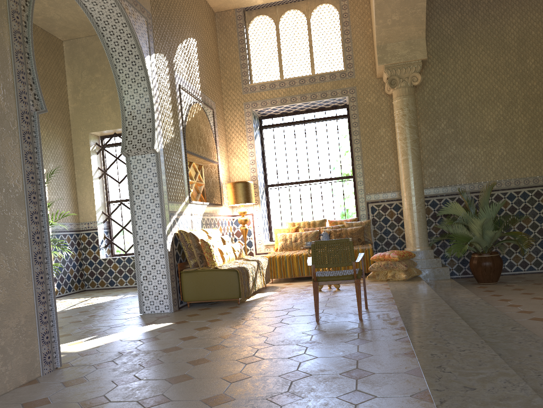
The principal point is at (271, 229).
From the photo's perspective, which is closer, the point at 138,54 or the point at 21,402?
the point at 21,402

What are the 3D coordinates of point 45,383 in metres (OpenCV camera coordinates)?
(-2.45, 1.66, 5.10)

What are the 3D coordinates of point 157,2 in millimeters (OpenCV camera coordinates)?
(-2357, -4703, 9731)

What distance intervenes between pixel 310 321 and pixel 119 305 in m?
5.61

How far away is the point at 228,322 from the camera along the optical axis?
758 cm

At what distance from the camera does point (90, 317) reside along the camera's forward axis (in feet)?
30.7

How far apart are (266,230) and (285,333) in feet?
26.4

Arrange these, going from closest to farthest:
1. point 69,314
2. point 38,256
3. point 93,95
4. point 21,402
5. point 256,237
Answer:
point 21,402, point 38,256, point 69,314, point 256,237, point 93,95

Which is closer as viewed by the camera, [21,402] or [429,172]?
[21,402]

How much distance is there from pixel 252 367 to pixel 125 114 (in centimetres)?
617

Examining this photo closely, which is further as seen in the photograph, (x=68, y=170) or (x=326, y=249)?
(x=68, y=170)

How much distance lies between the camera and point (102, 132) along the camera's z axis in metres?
14.9

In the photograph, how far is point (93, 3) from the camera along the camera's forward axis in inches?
317

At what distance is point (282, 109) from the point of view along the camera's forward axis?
14.1m

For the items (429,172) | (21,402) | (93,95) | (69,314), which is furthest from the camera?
(93,95)

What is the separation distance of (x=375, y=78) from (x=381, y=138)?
1695mm

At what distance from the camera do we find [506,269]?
12.6 m

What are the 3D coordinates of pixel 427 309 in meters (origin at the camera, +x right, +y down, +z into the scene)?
(2.39, 1.22, 7.19)

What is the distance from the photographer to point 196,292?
9372mm

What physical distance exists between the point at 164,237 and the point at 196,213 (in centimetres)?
194

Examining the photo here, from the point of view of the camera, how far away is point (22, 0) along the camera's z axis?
18.6 feet

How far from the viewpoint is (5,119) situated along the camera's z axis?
5.20m

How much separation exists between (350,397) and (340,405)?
18 centimetres
